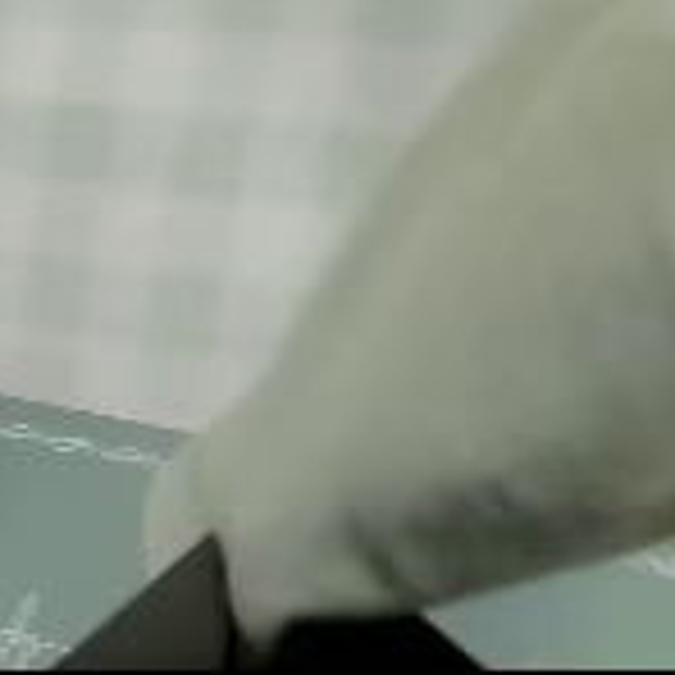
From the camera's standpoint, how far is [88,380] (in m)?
0.553

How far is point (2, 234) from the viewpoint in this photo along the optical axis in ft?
1.842

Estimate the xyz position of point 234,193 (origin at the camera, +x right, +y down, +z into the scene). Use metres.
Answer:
(-0.051, -0.071, 0.516)

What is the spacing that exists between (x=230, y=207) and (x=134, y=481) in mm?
155

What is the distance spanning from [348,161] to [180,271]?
0.104 m

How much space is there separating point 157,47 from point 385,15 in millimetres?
119

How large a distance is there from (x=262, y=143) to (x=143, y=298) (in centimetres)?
10.2

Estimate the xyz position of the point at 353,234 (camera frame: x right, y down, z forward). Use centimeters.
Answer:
(0.7, -4.8, 49.5)

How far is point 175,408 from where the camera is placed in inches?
21.18

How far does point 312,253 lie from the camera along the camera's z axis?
0.506 meters

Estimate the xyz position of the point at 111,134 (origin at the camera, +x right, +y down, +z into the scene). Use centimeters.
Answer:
(-11.7, -10.5, 53.4)

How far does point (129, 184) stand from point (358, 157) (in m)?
0.124

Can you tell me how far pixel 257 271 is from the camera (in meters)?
0.516

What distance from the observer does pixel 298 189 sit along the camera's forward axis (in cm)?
50.5

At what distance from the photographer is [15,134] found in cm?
55.3

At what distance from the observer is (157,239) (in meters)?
0.532

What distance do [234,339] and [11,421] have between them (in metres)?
0.146

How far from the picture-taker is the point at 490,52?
46.5cm
